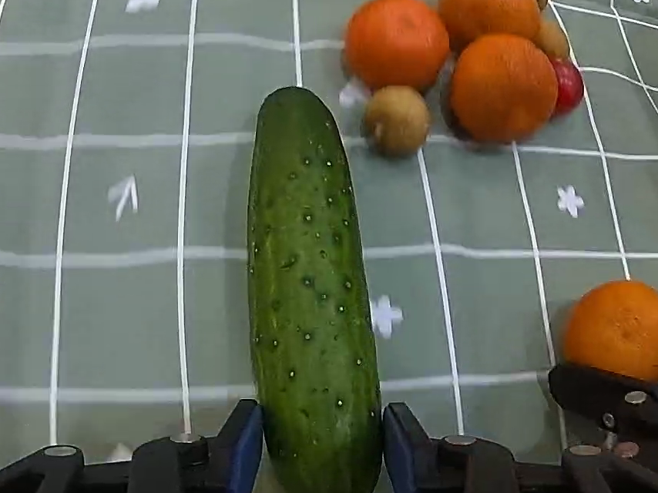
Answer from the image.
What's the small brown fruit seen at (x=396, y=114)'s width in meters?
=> around 0.026 m
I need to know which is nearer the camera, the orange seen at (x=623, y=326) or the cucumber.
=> the cucumber
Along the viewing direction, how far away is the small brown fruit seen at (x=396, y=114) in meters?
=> around 0.213 m
